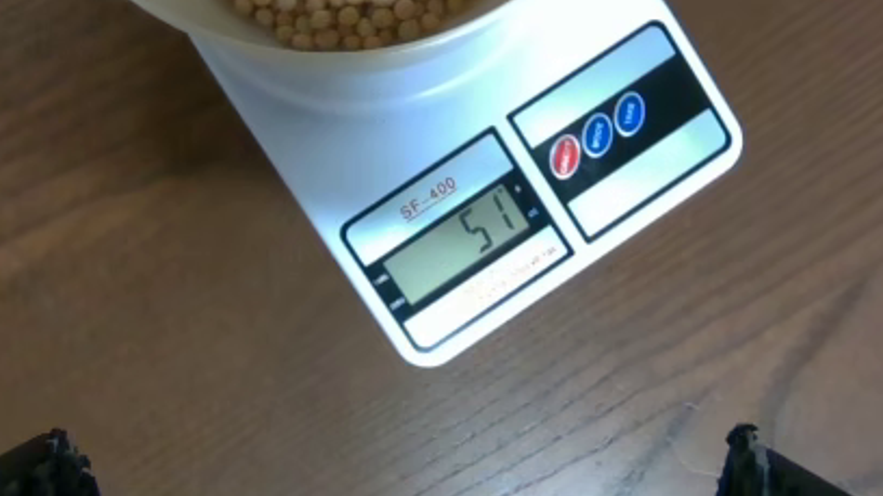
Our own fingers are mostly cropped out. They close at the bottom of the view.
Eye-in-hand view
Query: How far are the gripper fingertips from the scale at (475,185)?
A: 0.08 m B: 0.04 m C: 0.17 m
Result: C
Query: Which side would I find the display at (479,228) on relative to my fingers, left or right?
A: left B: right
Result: B
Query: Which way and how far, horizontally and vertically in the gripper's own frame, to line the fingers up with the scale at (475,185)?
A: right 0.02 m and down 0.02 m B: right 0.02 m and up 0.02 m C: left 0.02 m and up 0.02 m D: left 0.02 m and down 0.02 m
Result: A
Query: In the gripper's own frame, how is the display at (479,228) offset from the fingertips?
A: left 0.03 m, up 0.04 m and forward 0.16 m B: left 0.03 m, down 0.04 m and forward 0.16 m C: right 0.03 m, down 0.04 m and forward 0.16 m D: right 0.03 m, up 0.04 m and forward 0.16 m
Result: C
